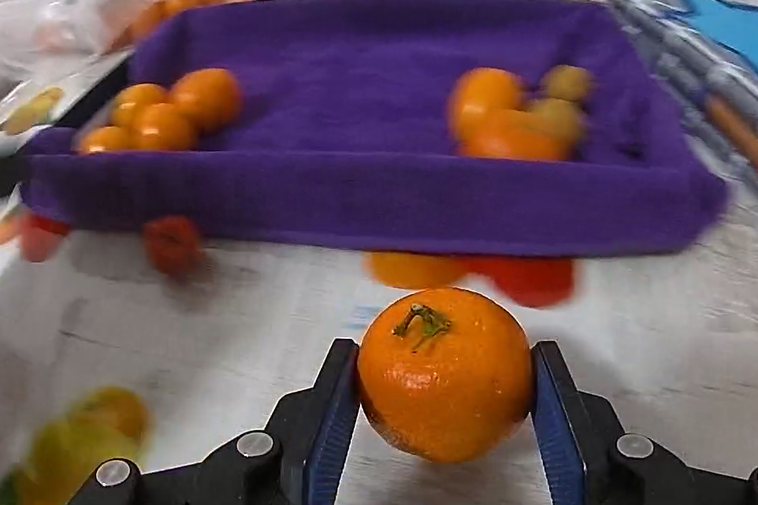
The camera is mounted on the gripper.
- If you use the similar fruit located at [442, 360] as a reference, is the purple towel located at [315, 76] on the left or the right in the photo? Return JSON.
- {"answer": "left"}
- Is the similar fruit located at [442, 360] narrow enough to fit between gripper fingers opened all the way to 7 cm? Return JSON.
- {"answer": true}
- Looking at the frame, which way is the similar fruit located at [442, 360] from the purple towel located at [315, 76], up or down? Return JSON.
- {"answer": "down"}
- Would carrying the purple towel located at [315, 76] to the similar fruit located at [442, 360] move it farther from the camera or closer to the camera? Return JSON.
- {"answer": "closer"}
